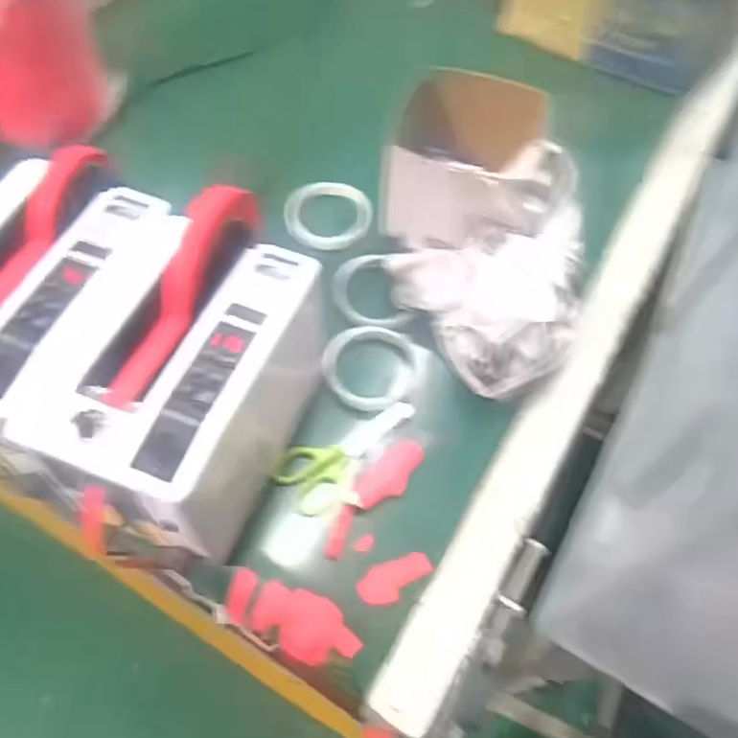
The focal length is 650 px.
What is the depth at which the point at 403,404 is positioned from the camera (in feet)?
1.945

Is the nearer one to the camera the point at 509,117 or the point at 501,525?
the point at 501,525

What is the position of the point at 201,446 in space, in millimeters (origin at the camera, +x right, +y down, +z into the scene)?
(-107, 49, 417)

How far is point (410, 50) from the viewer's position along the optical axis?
0.945 metres

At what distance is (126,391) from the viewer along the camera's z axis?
457 millimetres

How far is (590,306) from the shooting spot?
2.155ft

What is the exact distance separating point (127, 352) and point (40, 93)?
403mm

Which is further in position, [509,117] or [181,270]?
[509,117]

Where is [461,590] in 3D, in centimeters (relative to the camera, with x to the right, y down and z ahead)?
(7.2, 17.4, 51.1)

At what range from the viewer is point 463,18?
92.9 centimetres

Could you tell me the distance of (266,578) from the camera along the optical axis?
525 mm

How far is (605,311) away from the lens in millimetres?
650

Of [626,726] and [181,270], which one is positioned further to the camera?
[626,726]

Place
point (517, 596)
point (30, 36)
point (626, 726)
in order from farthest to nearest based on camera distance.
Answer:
point (626, 726) → point (30, 36) → point (517, 596)

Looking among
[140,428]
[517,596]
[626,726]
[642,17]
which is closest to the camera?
[140,428]

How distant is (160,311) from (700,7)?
2.463ft

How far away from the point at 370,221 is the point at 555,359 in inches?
10.08

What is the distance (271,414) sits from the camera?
539 mm

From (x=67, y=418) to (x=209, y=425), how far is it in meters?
0.092

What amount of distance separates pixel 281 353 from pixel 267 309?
7.6 cm

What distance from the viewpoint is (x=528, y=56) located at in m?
0.896

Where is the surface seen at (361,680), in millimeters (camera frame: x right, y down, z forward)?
(-5, 231, 484)

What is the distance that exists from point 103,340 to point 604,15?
0.732m
